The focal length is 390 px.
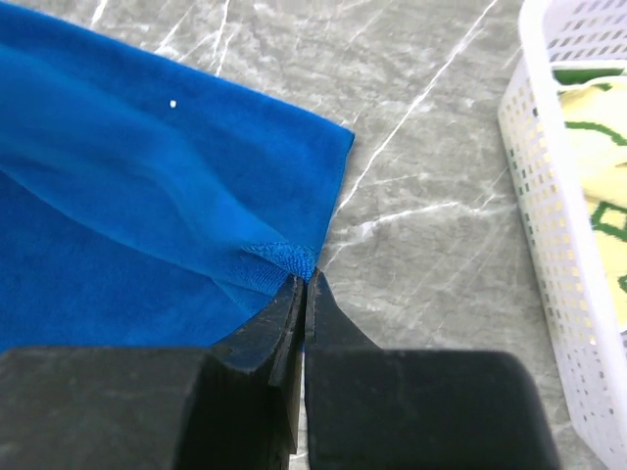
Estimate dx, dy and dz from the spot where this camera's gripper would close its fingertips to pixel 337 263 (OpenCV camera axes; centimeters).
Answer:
(1.8, 0.5, 15.1)

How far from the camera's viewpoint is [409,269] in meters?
0.305

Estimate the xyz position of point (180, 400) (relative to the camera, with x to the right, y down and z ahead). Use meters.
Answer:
(-0.011, 0.014, 0.031)

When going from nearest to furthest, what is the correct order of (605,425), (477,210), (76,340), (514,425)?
(514,425) → (605,425) → (76,340) → (477,210)

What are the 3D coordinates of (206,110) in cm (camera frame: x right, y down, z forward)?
(-9.1, -9.7, 30.3)

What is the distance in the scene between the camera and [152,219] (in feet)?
0.928

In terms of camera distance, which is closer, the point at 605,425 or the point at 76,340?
the point at 605,425

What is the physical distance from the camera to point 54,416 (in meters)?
0.030

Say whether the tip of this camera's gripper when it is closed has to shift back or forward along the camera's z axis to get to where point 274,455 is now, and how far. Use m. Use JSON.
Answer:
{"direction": "back", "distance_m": 0.078}

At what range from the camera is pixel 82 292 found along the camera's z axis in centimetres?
27.7

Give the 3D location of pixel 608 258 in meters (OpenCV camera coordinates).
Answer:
(0.213, 0.018, 0.281)

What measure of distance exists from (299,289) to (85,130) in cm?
24.8

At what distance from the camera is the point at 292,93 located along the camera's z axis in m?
0.317

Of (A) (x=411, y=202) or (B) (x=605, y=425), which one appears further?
(A) (x=411, y=202)

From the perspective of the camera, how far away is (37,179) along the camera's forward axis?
28.2cm

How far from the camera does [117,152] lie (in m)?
0.281

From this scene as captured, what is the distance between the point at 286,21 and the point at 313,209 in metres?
0.166

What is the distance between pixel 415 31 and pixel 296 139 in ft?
0.486

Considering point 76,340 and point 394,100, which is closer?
point 76,340

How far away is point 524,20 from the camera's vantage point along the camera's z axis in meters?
0.225

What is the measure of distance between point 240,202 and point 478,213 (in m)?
0.192

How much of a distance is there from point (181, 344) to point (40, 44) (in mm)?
256

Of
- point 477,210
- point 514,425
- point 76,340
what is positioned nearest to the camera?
point 514,425

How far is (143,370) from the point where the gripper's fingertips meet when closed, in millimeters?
117

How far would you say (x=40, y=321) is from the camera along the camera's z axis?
0.896 feet

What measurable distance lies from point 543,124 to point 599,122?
119 millimetres

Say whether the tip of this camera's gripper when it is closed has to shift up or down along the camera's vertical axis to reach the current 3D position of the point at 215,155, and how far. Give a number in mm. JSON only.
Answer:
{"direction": "up", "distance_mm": 79}
